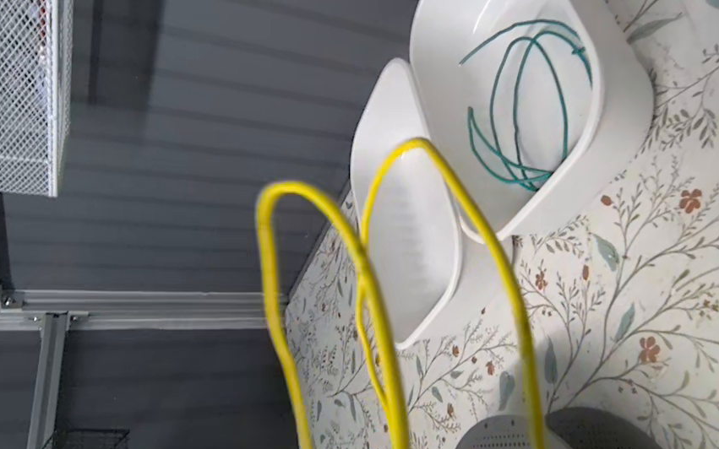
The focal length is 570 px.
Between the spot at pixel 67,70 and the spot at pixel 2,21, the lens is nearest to the spot at pixel 2,21.
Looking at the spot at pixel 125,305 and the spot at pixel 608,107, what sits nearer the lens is the spot at pixel 608,107.
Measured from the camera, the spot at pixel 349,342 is 777 millimeters away.
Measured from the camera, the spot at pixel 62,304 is 966 millimeters away.
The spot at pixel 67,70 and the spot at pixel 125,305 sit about 548 millimeters from each other.
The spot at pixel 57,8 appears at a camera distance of 434 millimeters.
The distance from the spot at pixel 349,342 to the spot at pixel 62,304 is 501 millimeters.
